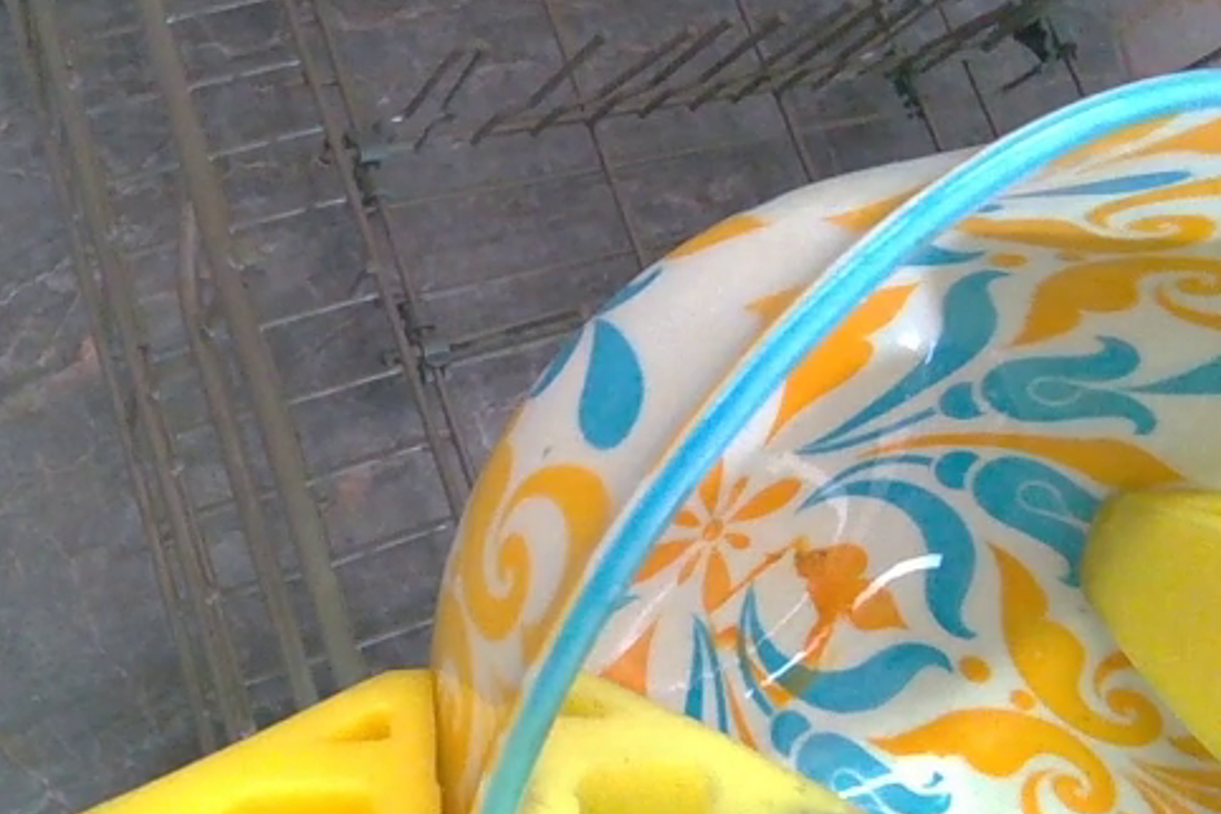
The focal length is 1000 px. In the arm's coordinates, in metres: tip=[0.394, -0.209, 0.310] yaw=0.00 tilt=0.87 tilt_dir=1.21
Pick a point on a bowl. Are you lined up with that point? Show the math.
Bowl: at (789, 499)
Spot straight below the gripper: (176, 706)
Gap right in the image ≈ 0.053 m
Gap up in the image ≈ 0.027 m
Image right, in the arm's axes = (cos(yaw), sin(yaw)) = (cos(0.00), sin(0.00)) = (1.000, 0.000)
Image up, in the arm's axes = (-sin(yaw), cos(yaw)) = (0.000, 1.000)
Move = gap right × image right + gap up × image up = 0.053 × (1.000, 0.000) + 0.027 × (0.000, 1.000) = (0.053, 0.027) m
Goal = tip + move = (0.394, -0.209) + (0.053, 0.027) = (0.447, -0.182) m
Distance to move = √(0.053² + 0.027²) = 0.059 m
Lined up (within 0.02 m)? 0.059 ≥ 0.02, so no
